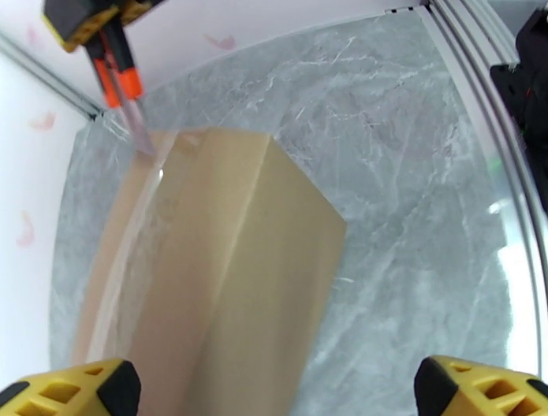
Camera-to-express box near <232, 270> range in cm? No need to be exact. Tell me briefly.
The express box near <232, 270> sits about 18 cm away.
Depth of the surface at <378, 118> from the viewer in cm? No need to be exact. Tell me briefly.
Its depth is about 36 cm.
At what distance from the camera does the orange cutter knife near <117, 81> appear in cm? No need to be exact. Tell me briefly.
Maybe 18 cm.
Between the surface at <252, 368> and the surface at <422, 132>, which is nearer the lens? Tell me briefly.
The surface at <252, 368> sits closer.
